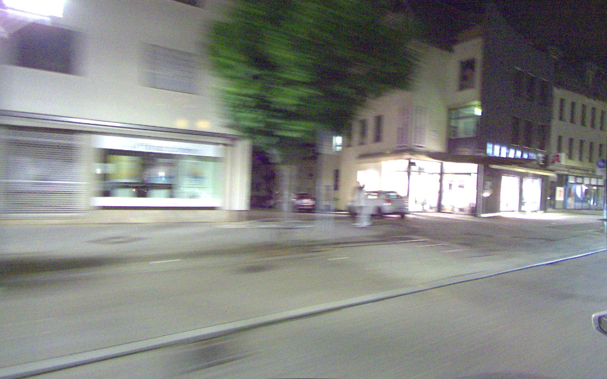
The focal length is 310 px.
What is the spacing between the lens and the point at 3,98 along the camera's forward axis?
8579 mm

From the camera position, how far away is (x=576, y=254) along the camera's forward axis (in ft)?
26.2

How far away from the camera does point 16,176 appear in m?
9.01

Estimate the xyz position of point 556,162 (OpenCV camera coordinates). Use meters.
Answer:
(17.90, -2.04, 22.20)

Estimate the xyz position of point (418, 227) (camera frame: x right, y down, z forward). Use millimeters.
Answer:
(4092, 1268, 11346)

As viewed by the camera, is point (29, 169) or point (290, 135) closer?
point (290, 135)

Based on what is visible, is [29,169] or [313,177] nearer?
[29,169]

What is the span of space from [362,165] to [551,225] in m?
12.1

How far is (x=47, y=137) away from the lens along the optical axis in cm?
930

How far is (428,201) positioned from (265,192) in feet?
118

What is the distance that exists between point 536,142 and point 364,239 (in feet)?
70.4

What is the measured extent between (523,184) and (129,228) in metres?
26.7

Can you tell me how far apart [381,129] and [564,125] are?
18.0 metres

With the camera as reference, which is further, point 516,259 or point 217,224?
point 217,224

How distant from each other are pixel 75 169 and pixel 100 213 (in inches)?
92.1

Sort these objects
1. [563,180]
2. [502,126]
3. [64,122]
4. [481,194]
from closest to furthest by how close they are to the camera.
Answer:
[64,122] → [481,194] → [502,126] → [563,180]

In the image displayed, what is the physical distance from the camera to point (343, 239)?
833 cm

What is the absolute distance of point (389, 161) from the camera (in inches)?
949

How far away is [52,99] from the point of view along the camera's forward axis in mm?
9097

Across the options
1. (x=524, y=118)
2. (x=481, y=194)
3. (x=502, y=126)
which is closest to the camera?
(x=481, y=194)

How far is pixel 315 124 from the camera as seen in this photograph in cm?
642

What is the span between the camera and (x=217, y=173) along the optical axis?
11388 millimetres

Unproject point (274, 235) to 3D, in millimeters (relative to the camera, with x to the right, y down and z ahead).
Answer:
(-843, 1159, 8507)
